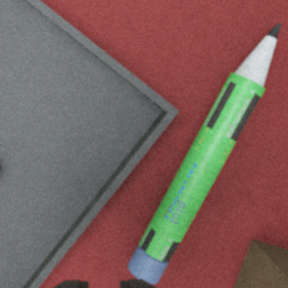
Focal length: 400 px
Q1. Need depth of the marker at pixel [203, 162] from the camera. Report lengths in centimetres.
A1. 17.8 centimetres

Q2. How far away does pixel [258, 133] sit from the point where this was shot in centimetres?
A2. 19.5 centimetres

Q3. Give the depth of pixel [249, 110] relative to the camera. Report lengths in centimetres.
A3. 17.8 centimetres

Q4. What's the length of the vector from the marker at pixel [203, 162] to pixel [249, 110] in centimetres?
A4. 3.0 centimetres

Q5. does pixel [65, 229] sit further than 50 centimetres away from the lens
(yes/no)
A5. no

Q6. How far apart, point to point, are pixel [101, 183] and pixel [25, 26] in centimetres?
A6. 7.8 centimetres

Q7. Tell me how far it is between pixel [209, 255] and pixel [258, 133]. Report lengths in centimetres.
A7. 6.5 centimetres

